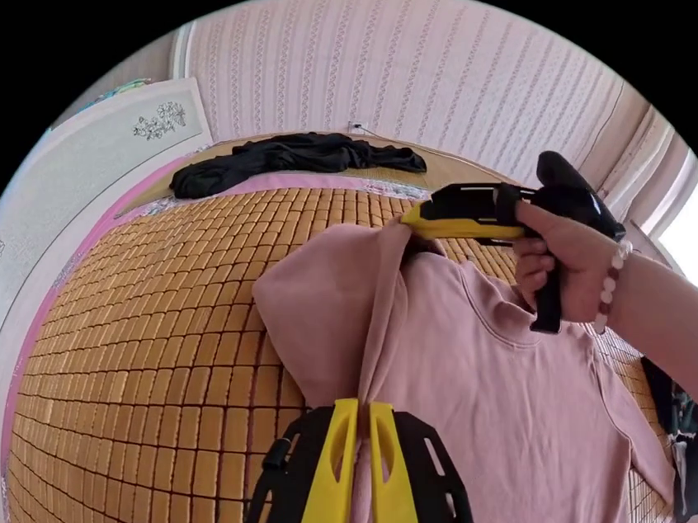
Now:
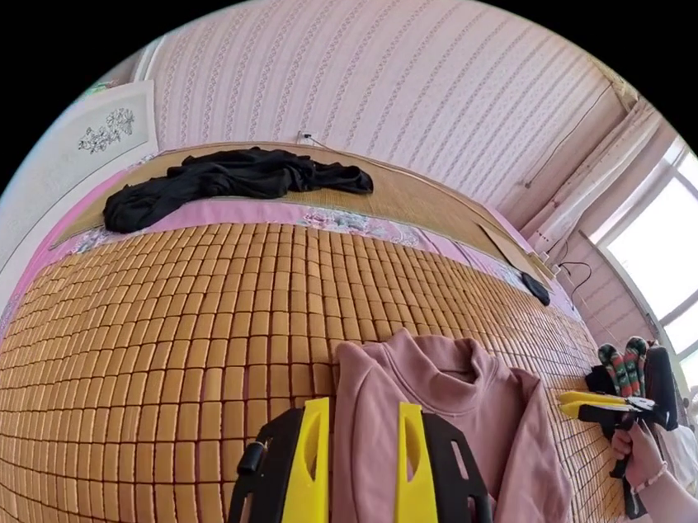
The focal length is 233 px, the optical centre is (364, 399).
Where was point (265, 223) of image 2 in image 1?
[330, 189]
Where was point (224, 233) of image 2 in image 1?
[293, 194]
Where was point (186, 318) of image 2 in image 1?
[262, 247]
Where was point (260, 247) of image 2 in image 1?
[327, 204]
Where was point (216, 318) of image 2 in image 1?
[290, 247]
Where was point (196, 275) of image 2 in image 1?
[271, 221]
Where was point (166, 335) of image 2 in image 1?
[243, 258]
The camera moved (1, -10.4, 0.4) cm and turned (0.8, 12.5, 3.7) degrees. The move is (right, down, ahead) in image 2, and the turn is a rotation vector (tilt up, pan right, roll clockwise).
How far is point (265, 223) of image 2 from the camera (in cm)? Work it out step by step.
In image 1: (330, 189)
Lens distortion: too large to triangulate
Depth ≈ 36.3 cm
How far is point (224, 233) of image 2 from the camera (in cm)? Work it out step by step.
In image 1: (293, 194)
Lens distortion: too large to triangulate
Depth ≈ 32.3 cm
